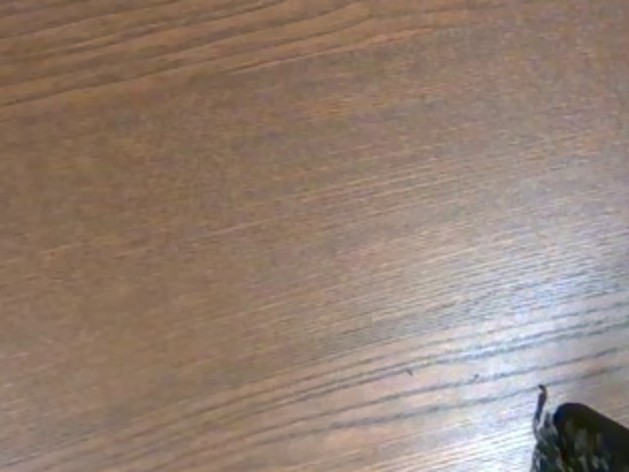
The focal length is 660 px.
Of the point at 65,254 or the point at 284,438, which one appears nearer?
the point at 65,254

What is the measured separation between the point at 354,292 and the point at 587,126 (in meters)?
0.123

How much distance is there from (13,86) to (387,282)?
17.1cm

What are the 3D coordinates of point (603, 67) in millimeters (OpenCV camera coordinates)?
(123, -72, 291)

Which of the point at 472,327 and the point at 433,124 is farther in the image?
the point at 472,327

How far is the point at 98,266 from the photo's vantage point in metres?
0.257

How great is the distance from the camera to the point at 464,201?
28.7 cm

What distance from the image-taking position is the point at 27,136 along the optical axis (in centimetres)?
24.2

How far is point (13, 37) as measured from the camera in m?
0.235

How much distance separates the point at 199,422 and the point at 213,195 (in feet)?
0.317

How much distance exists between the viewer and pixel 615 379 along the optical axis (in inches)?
12.58

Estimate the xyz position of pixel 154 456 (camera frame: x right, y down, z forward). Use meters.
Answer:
(-0.068, 0.093, 0.277)

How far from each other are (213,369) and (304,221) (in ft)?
0.238

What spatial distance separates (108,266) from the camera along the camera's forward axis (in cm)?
25.8

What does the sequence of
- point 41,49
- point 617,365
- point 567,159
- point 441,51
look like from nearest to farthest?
point 41,49 → point 441,51 → point 567,159 → point 617,365

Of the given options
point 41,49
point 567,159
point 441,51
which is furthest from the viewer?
point 567,159

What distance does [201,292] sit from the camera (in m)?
0.269

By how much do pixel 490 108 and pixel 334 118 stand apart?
6.7 cm

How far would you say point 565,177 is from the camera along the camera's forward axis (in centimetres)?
29.6

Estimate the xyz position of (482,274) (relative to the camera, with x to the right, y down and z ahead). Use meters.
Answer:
(0.072, 0.016, 0.295)

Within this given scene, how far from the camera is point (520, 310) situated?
0.302 metres

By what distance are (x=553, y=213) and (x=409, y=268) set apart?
0.224ft

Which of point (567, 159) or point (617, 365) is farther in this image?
point (617, 365)
